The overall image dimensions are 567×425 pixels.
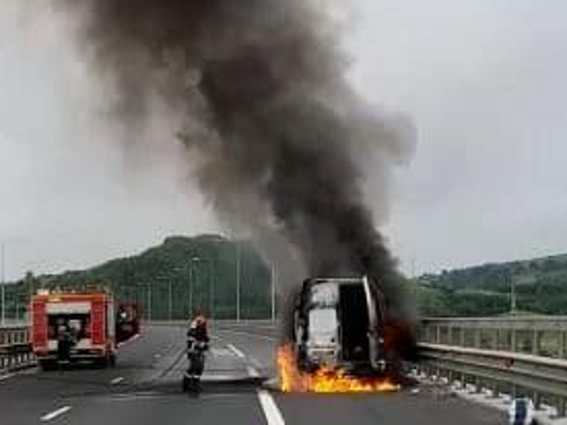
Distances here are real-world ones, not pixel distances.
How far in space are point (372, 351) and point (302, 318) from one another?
1648 mm

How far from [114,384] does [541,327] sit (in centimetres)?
1247

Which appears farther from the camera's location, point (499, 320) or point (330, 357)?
point (330, 357)

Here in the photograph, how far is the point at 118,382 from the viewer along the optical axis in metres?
27.9

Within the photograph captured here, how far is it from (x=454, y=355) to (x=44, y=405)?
7233 mm

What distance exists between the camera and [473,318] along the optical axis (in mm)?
22216

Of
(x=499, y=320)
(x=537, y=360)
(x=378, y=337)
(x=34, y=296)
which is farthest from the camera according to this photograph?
(x=34, y=296)

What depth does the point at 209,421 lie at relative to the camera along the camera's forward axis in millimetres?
16574

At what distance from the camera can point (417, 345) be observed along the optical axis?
26.2 m

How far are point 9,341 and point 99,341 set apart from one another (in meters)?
4.39

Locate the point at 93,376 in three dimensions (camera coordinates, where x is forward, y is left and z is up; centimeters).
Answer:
(3106, 485, -419)

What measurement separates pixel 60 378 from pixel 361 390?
9395 millimetres

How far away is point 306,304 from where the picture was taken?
24699mm

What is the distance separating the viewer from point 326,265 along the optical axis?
3381cm

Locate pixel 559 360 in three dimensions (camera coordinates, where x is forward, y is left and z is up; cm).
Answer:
(1508, -338, -181)

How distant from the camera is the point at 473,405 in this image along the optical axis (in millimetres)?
19253

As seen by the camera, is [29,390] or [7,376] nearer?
[29,390]

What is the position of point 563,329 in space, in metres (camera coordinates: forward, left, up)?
(15.78, -3.59, -1.50)

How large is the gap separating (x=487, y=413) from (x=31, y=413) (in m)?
6.74

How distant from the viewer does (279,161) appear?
34.5m

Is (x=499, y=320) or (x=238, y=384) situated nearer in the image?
(x=499, y=320)

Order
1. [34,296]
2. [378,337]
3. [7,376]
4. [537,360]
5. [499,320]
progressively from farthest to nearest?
1. [34,296]
2. [7,376]
3. [378,337]
4. [499,320]
5. [537,360]

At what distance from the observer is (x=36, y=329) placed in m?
36.2
